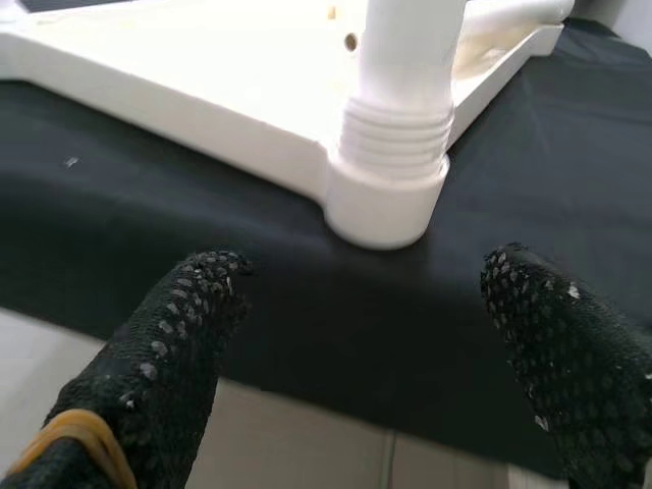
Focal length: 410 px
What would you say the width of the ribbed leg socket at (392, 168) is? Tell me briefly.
My estimate is 5.2 centimetres.
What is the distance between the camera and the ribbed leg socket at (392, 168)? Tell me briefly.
Roughly 17.4 centimetres from the viewpoint.
